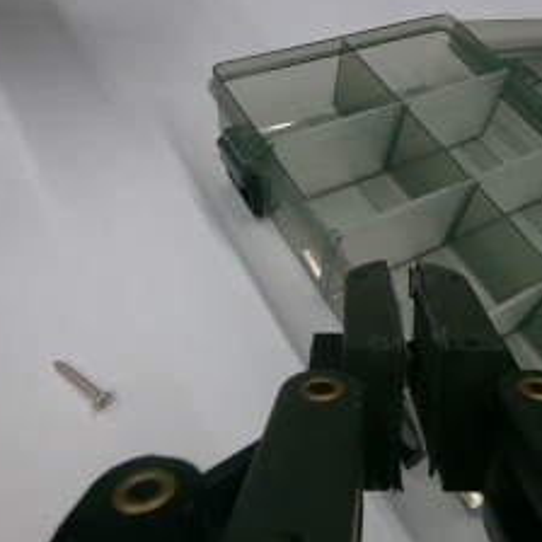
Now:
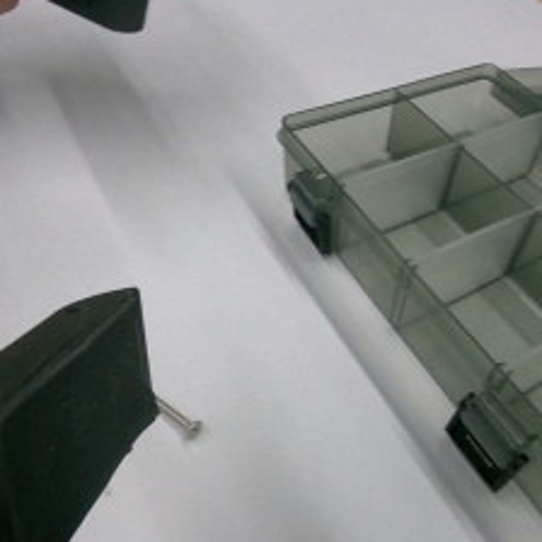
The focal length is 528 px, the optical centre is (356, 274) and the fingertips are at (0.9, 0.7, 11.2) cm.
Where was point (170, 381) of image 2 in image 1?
[83, 349]
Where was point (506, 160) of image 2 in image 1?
[454, 123]
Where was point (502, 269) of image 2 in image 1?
[441, 238]
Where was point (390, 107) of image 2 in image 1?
[337, 58]
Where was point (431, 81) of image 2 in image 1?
[384, 30]
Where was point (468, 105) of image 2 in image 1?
[424, 58]
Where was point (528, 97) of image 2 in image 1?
[484, 54]
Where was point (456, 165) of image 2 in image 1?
[399, 126]
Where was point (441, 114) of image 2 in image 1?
[394, 67]
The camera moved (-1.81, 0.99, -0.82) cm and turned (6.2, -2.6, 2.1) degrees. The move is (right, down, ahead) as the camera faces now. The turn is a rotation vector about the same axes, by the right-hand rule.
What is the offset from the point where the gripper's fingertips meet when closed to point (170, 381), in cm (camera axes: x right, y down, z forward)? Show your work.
Match in image 1: (83, 349)
Lens distortion: small
With the camera's turn undone = (83, 349) rotated by (-6.2, 2.6, -2.1) degrees = (111, 416)
Shift in x = 111 − 170 = -59 px
Pixels from centre = 111 − 356 = -245 px
Depth = (focal length × move right − pixels from centre × move ahead) / shift = (528 × (-1.81) − (-245) × (-0.82)) / (-59) = (-955.68 − 200.9) / (-59) = -1156.58 / (-59) = 19.6 cm
Right of the camera = (x − centre x) × depth / focal length = (170 − 356) × 19.6 / 528 = -6.9 cm
Down from the camera = (y − centre y) × depth / focal length = (381 − 274) × 19.6 / 528 = 4.0 cm
From the fingertips = (right, down, depth) − fingertips = (-6.9, 4.0, 19.6) − (0.9, 0.7, 11.2) = (-7.8, 3.3, 8.4) cm
Between the fingers? no
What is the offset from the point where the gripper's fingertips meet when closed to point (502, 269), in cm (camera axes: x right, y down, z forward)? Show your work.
Match in image 1: (441, 238)
Lens distortion: small
With the camera's turn undone = (441, 238) rotated by (-6.2, 2.6, -2.1) degrees = (465, 292)
Shift in x = 465 − 502 = -37 px
Pixels from centre = 465 − 356 = 109 px
Depth = (focal length × move right − pixels from centre × move ahead) / shift = (528 × (-1.81) − 109 × (-0.82)) / (-37) = (-955.68 − (-89.38)) / (-37) = -866.3 / (-37) = 23.4 cm
Right of the camera = (x − centre x) × depth / focal length = (502 − 356) × 23.4 / 528 = 6.5 cm
Down from the camera = (y − centre y) × depth / focal length = (269 − 274) × 23.4 / 528 = -0.2 cm
From the fingertips = (right, down, depth) − fingertips = (6.5, -0.2, 23.4) − (0.9, 0.7, 11.2) = (5.6, -0.9, 12.2) cm
Between the fingers? no
